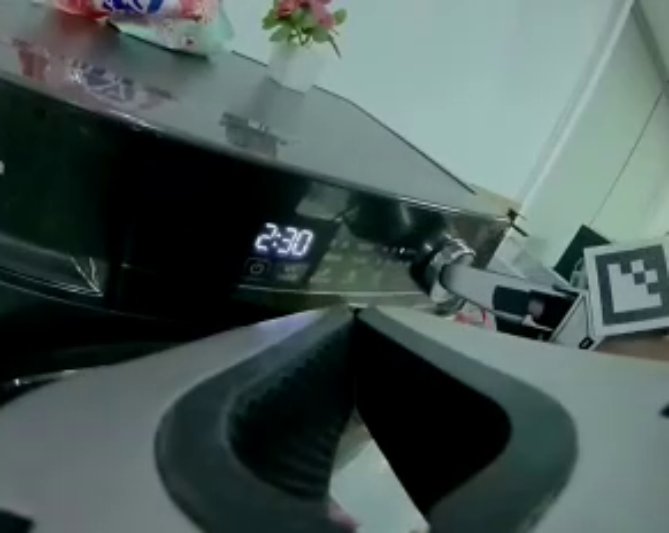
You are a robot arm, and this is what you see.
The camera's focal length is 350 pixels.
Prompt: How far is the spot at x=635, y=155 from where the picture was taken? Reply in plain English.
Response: The spot at x=635, y=155 lies at roughly 96.6 in from the camera.

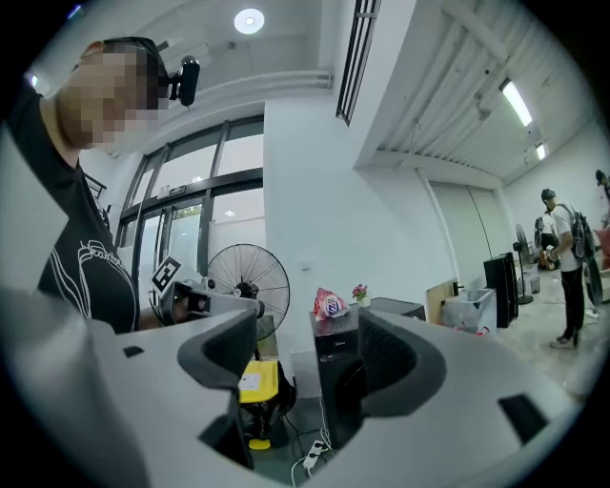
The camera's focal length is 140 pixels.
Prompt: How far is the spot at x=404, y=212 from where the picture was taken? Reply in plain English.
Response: The spot at x=404, y=212 lies at roughly 62.0 in from the camera.

